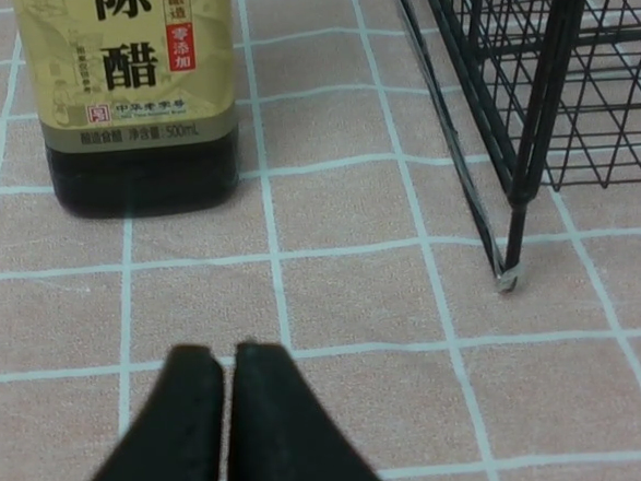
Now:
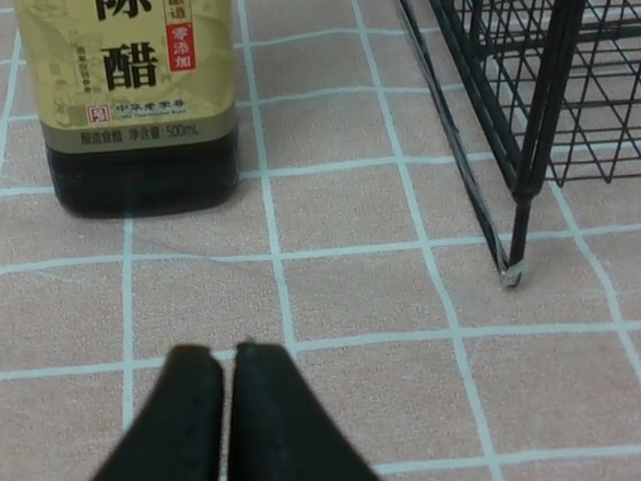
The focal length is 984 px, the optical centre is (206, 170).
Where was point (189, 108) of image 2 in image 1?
[189, 108]
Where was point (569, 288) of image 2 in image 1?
[565, 298]
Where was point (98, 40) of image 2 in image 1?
[98, 40]
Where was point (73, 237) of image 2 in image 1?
[73, 245]
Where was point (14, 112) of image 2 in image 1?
[14, 111]
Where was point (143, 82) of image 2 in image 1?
[143, 82]
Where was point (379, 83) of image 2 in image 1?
[379, 82]
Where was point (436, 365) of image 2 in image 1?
[433, 371]
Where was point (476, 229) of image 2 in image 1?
[473, 231]
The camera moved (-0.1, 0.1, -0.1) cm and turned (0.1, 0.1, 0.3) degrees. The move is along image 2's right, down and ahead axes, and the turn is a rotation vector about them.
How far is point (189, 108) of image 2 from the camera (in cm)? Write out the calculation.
Match in image 1: (189, 108)
Lens distortion: small
With the camera's turn undone = (189, 108) rotated by (-0.1, -0.1, -0.3) degrees = (187, 110)
Parallax in x = 187 - 189 = -2 px, too small to triangulate
Depth ≈ 29.4 cm
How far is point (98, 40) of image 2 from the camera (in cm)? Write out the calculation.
Match in image 1: (98, 40)
Lens distortion: small
With the camera's turn undone = (98, 40) rotated by (-0.1, -0.1, -0.3) degrees = (96, 42)
Parallax in x = 96 - 98 = -2 px, too small to triangulate
Depth ≈ 27.4 cm
